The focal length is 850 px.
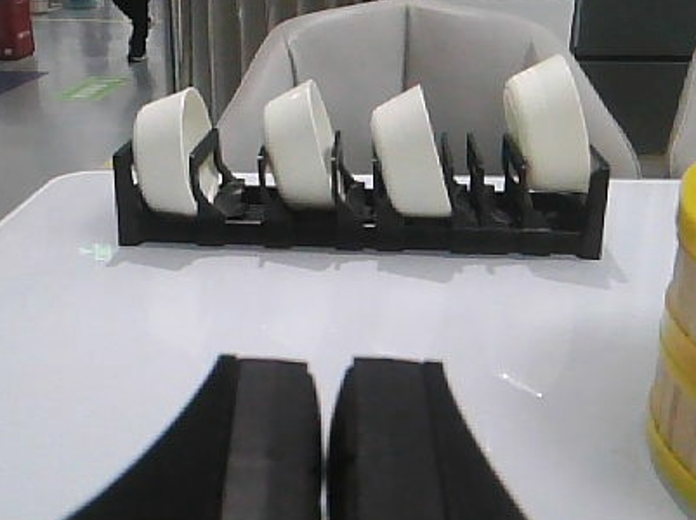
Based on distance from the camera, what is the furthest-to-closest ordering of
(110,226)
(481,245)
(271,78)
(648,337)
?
1. (271,78)
2. (110,226)
3. (481,245)
4. (648,337)

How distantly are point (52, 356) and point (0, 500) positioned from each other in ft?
0.474

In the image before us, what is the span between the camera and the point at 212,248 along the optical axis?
71.7 centimetres

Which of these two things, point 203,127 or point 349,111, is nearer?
point 203,127

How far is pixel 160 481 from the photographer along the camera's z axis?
0.084 meters

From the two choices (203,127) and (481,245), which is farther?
(203,127)

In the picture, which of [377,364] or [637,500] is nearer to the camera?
[377,364]

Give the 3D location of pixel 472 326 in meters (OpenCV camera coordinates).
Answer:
(0.086, 0.046, 0.591)

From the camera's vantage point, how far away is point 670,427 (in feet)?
1.401

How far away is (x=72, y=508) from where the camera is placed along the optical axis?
407 millimetres

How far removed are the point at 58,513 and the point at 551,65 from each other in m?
0.506

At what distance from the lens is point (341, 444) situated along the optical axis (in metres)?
0.100

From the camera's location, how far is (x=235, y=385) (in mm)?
104

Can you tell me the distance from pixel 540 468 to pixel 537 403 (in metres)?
0.064

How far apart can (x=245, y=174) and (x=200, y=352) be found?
40.1 cm

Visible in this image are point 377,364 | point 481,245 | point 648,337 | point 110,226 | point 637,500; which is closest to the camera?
point 377,364

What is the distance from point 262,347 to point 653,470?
0.805ft

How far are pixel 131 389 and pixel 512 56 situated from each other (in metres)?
0.679

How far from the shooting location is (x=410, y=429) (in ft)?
0.319

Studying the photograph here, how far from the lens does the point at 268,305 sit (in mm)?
616

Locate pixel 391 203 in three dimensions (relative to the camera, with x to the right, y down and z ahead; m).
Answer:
(0.036, -0.047, 0.714)

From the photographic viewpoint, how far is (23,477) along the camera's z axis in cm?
42.9

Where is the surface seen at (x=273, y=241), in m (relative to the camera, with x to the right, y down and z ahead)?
(-0.063, -0.015, 0.715)
